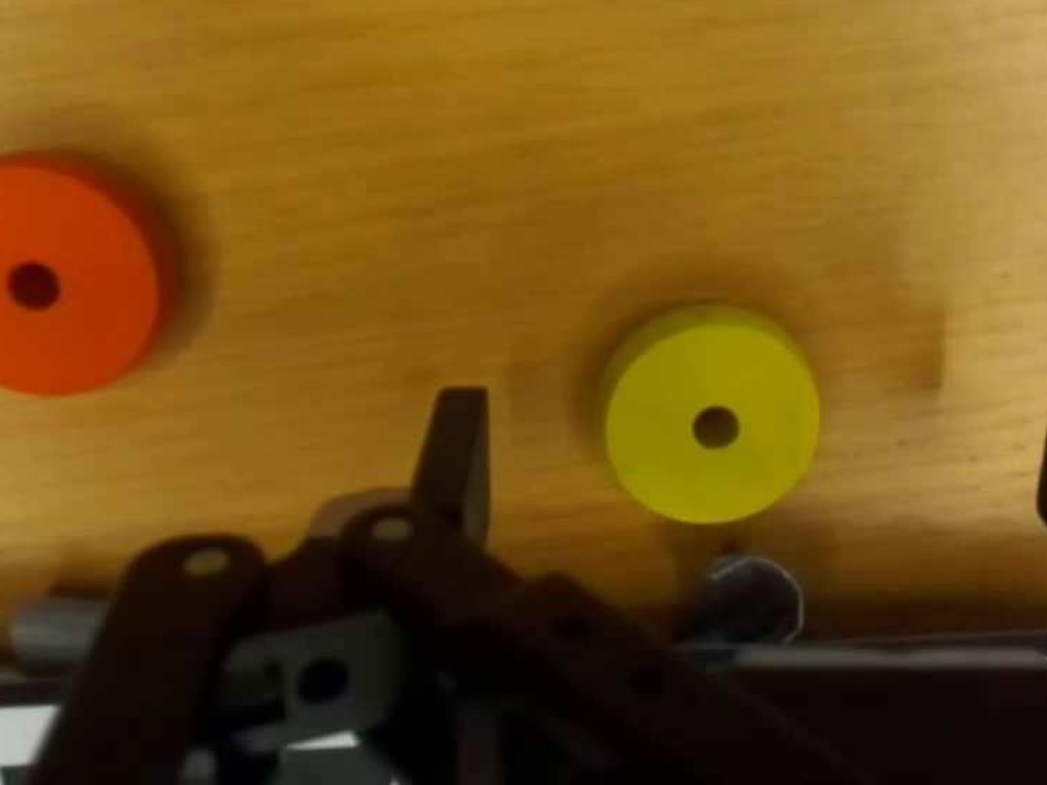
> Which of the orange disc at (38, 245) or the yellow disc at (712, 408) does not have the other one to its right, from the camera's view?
The yellow disc.
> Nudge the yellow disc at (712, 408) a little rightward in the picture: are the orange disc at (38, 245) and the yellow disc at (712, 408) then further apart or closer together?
Further apart.
